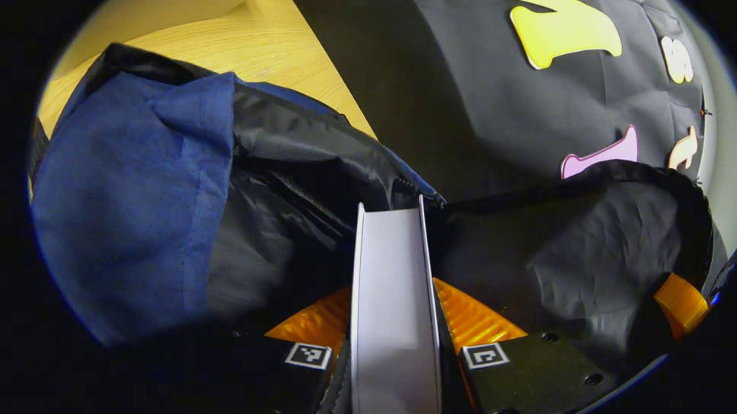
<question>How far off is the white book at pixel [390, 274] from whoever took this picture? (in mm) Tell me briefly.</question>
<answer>Depth: 125 mm.</answer>
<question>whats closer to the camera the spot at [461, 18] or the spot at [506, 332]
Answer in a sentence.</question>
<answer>The closer one is the spot at [506, 332].</answer>
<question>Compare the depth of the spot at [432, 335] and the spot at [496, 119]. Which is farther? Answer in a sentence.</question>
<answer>It's the spot at [496, 119].</answer>
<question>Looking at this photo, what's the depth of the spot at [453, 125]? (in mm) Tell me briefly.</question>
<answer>381 mm from the camera.</answer>
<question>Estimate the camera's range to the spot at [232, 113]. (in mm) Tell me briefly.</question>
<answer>101 mm from the camera.</answer>
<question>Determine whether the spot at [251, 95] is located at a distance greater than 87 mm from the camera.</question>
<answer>Yep</answer>
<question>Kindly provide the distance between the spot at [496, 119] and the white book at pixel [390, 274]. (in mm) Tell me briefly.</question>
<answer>Around 377 mm.</answer>
